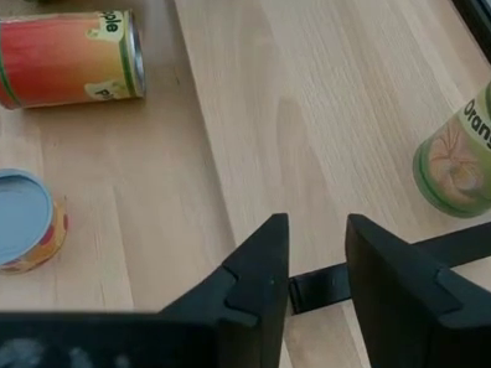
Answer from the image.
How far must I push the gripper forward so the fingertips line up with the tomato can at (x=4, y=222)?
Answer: 13.5 cm
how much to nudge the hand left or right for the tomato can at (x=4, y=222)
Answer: left 18.9 cm
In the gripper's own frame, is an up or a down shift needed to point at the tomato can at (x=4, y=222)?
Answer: down
